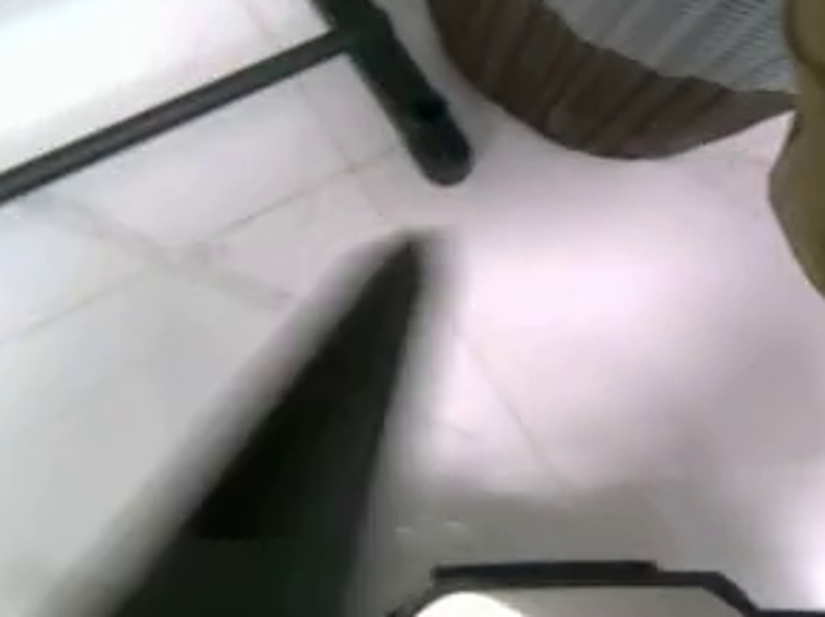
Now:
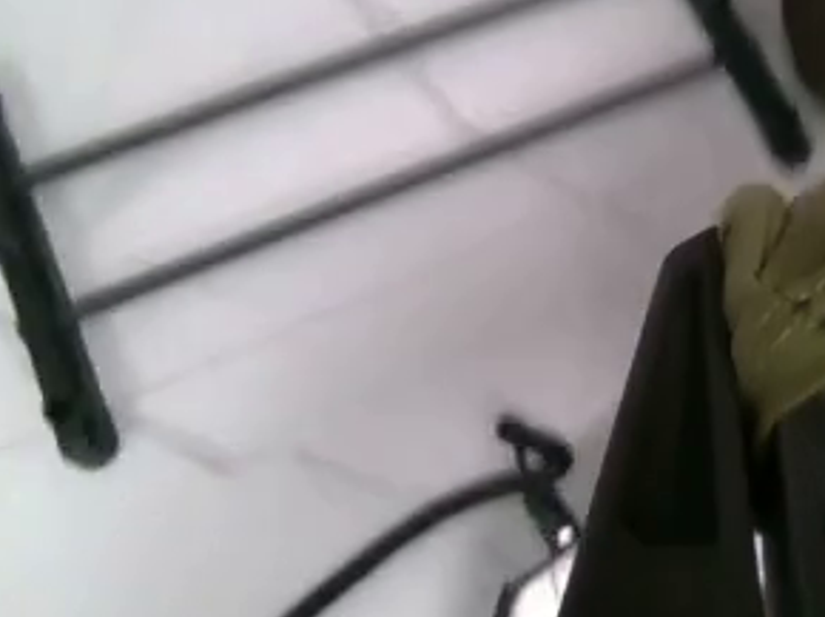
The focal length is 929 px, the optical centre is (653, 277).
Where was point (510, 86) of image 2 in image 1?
[17, 98]
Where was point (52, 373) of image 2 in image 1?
out of view
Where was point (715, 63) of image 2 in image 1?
[334, 46]
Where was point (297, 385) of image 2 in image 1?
out of view
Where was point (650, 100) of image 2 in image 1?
[243, 103]
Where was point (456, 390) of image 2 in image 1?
out of view
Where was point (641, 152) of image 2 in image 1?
[237, 177]
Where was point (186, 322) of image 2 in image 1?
out of view
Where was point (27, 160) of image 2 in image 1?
out of view
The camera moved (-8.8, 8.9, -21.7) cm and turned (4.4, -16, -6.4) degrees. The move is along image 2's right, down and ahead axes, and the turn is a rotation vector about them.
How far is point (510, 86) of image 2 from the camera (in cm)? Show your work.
Match in image 1: (17, 98)
Lens distortion: too large to triangulate
Estimated depth: about 97.1 cm
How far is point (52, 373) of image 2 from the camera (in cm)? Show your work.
Match in image 1: out of view, so can't triangulate
Estimated depth: about 79.5 cm
